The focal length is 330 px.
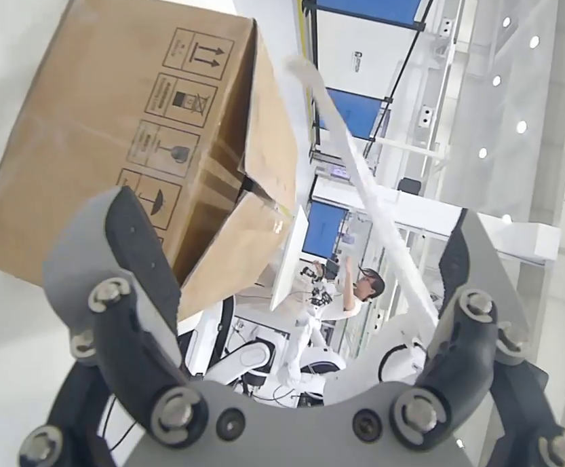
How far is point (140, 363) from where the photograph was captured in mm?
75

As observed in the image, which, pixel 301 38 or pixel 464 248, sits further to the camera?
pixel 301 38

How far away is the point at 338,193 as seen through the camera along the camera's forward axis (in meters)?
6.209

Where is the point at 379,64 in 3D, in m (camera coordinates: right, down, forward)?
(1.048, -1.821, 3.269)

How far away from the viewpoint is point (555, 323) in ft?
14.447

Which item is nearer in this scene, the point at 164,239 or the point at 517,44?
the point at 164,239

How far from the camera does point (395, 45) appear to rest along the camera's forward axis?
292.7 cm

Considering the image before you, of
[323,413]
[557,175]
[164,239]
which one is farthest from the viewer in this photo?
[557,175]

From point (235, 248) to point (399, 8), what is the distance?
309.5 cm

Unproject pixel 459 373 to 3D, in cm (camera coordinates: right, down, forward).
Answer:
(3.8, 3.0, 7.1)

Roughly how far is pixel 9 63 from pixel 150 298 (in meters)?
0.259

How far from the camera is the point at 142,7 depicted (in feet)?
0.775

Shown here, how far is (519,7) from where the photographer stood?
5012 mm

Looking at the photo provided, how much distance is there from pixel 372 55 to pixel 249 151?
357.3 cm

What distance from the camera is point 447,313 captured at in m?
0.084

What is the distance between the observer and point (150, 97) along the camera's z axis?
0.232 m

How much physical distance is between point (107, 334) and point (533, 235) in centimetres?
569.5

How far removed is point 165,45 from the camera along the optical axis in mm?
232

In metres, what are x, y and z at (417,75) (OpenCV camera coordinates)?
(2.525, -2.943, 5.632)

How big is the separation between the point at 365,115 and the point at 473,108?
2961 millimetres

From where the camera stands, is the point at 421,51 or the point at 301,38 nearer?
the point at 301,38

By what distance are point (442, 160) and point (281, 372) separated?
18.329 feet

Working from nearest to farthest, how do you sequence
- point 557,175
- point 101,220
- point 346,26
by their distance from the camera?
point 101,220 → point 346,26 → point 557,175
